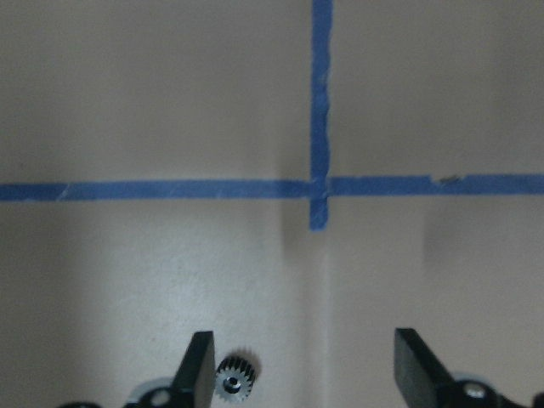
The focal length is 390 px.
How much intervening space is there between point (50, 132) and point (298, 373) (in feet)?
0.622

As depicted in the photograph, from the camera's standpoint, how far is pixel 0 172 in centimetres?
21.8

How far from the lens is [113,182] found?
0.213 m

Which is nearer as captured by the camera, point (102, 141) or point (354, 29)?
point (354, 29)

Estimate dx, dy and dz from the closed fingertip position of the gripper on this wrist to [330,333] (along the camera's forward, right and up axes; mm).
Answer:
(53, 18, -12)

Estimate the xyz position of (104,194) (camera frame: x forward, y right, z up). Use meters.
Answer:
(0.214, -0.094, 0.004)

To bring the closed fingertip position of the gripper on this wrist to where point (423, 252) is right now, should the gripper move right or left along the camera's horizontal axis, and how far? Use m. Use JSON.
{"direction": "right", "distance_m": 0.064}

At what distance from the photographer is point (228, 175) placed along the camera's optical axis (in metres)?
0.206

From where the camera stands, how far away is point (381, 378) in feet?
0.700

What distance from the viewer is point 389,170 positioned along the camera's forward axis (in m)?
0.198

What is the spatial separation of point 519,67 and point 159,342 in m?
0.235

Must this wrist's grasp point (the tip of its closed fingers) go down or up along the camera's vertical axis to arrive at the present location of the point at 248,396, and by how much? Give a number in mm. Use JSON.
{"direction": "down", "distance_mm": 50}

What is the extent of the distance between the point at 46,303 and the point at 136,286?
57 millimetres

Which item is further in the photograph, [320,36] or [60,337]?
[60,337]

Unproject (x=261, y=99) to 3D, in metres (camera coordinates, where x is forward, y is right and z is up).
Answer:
(0.199, -0.008, 0.052)

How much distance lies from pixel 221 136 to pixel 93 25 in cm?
8.7

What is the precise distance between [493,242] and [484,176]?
34mm

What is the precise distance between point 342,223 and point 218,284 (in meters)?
0.075

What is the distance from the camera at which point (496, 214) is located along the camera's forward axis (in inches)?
7.70

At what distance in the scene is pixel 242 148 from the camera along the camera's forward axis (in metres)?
0.203

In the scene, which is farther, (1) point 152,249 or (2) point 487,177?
(1) point 152,249

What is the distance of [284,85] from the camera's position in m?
0.197

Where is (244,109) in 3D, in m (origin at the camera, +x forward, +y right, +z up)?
(0.201, -0.017, 0.047)

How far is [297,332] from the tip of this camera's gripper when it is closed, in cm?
5.6

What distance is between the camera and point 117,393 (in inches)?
9.08
